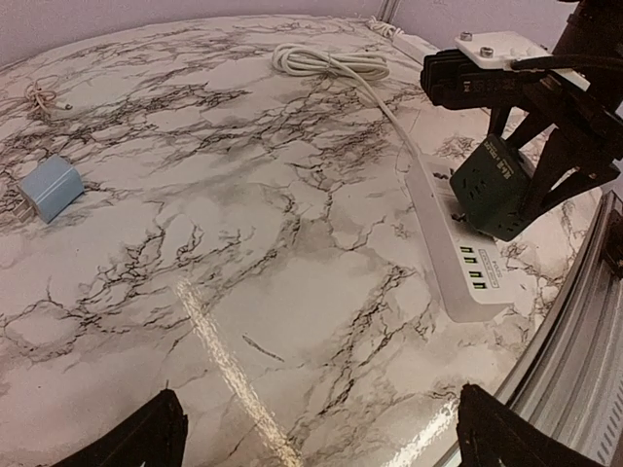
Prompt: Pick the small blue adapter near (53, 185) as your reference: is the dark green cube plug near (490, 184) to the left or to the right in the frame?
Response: right

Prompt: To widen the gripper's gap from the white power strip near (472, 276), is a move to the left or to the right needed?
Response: left

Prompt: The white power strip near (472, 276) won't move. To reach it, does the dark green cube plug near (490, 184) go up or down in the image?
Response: down

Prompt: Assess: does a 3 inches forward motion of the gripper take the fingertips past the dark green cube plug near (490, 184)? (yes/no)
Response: no

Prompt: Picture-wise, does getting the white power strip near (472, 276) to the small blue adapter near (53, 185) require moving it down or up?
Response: up

